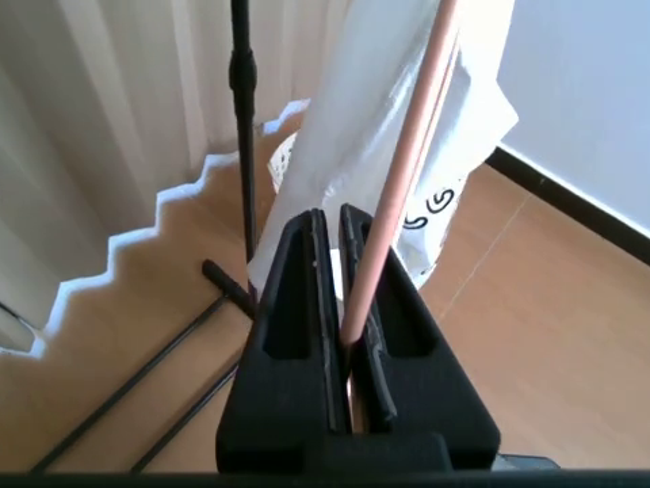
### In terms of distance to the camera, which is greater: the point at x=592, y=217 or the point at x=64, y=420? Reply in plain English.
The point at x=592, y=217, by depth.

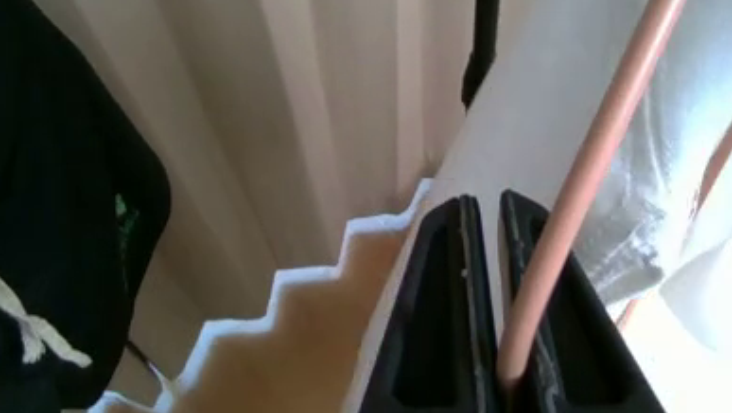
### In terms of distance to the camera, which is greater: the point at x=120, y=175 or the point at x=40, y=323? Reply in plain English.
The point at x=120, y=175, by depth.

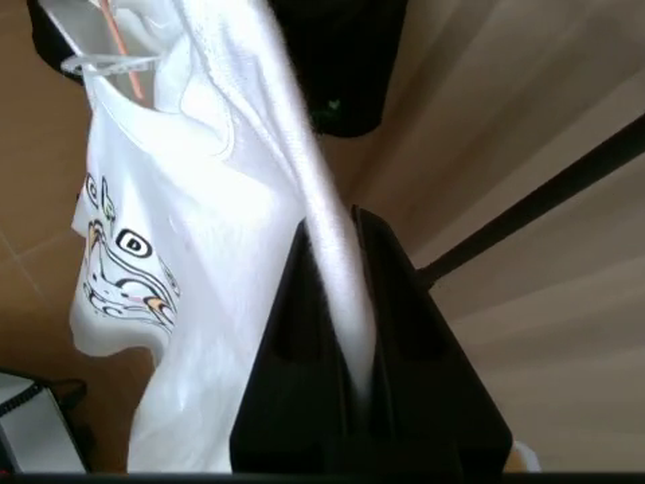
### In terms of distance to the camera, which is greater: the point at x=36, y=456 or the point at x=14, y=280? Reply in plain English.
The point at x=14, y=280, by depth.

